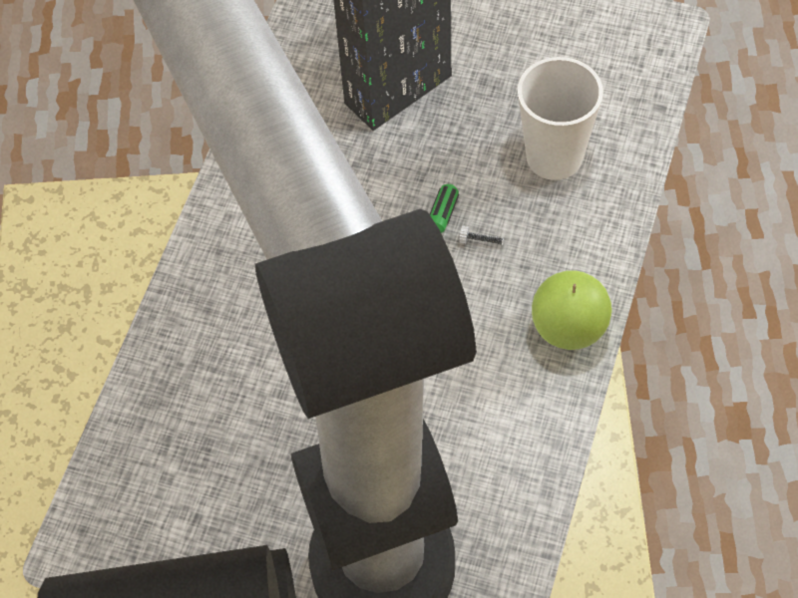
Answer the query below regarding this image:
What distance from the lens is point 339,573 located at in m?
1.139

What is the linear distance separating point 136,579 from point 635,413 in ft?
3.987

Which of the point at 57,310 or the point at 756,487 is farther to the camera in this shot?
the point at 756,487

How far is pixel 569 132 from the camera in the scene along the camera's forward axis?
1.267m

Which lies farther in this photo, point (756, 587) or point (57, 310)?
point (756, 587)

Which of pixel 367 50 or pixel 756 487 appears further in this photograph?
pixel 756 487

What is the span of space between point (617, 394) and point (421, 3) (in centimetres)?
34.8

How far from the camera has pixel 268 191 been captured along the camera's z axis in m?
0.809

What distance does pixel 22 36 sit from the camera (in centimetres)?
221.9

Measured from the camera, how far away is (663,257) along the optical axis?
2.007 meters

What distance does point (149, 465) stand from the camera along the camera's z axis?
1224 mm

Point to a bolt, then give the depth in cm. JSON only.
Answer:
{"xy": [477, 236], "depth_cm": 130.5}

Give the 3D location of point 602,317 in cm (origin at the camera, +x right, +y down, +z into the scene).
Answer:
(15.6, 1.4, 122.5)

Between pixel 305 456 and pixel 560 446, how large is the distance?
0.267m

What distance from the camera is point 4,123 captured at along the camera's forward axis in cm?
214.6

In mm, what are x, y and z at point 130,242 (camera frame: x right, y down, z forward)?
(-223, -47, 1326)

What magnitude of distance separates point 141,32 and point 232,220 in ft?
3.146

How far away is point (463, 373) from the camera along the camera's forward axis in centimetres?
125.4
